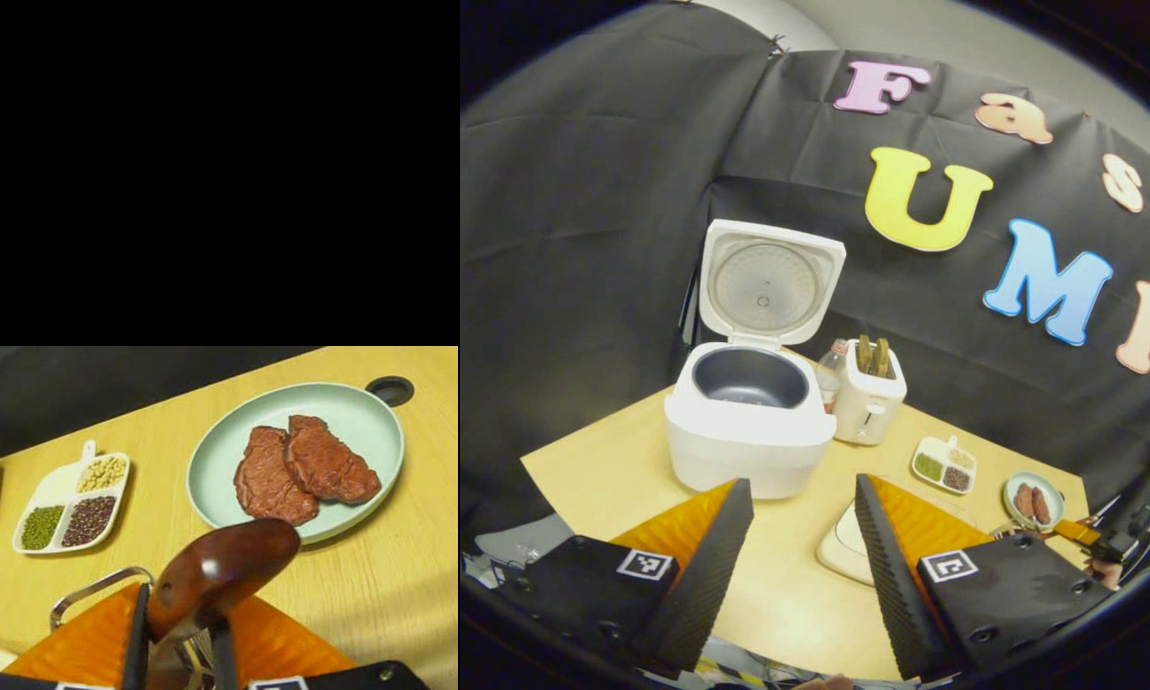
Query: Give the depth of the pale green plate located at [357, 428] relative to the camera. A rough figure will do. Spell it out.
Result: Thirteen inches.
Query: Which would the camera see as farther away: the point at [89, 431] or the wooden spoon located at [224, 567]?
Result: The point at [89, 431].
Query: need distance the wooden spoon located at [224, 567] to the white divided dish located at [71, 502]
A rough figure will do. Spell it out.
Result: Fifteen inches.
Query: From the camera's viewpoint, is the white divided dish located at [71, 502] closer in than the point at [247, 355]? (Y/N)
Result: Y.
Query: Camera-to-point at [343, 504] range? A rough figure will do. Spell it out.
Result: Twelve inches.
